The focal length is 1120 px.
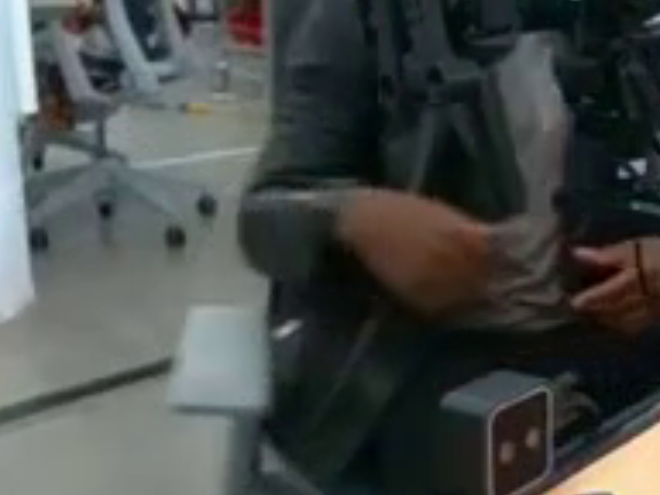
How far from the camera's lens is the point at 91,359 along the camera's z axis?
8.451 feet

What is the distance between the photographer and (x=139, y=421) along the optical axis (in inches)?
90.18

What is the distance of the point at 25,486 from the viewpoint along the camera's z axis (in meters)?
2.066

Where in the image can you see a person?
(534,159)

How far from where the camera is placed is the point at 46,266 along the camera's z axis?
10.374 ft

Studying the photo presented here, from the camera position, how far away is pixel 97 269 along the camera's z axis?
313.8cm

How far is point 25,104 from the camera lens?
292.2 cm

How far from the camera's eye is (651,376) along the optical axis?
64.0cm

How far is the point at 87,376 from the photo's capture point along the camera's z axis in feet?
8.195
